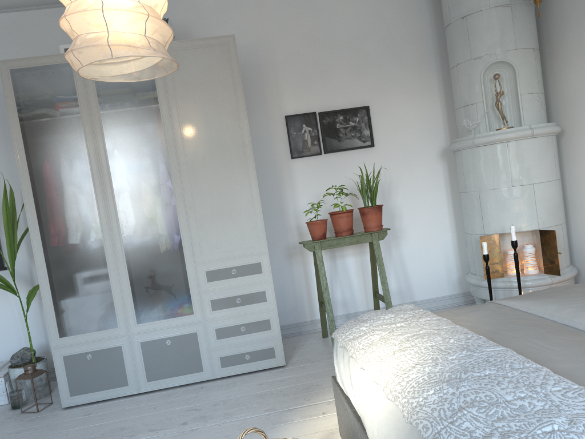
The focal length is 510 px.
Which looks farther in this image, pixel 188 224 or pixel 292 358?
pixel 292 358

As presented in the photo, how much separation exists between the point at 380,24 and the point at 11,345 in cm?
381

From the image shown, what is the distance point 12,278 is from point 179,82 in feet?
5.72

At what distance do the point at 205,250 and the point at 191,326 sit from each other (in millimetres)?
502

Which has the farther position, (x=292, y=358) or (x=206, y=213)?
(x=292, y=358)

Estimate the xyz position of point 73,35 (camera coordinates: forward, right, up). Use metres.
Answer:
(1.52, -0.66, 0.58)

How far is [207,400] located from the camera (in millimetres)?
2983

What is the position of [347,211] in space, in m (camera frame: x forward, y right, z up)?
(3.56, 0.39, 0.12)

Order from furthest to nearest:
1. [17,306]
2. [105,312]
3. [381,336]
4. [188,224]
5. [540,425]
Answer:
1. [105,312]
2. [17,306]
3. [188,224]
4. [381,336]
5. [540,425]

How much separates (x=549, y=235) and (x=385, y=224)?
122 cm

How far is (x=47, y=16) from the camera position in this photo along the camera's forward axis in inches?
148

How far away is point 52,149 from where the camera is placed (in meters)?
5.99

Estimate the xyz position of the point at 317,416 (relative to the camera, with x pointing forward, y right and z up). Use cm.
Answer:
(255, 13, -95)

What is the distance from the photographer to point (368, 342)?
1768 millimetres

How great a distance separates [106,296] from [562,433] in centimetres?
522

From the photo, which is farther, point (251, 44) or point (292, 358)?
point (251, 44)

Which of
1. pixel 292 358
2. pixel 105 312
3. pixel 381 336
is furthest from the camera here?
pixel 105 312

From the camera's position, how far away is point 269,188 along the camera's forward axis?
4030 millimetres

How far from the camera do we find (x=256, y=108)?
13.1 feet

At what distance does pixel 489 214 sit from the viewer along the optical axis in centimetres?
361

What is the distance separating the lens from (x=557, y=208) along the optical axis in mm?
3555

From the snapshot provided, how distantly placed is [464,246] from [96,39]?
3.52 m

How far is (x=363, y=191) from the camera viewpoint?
361 centimetres
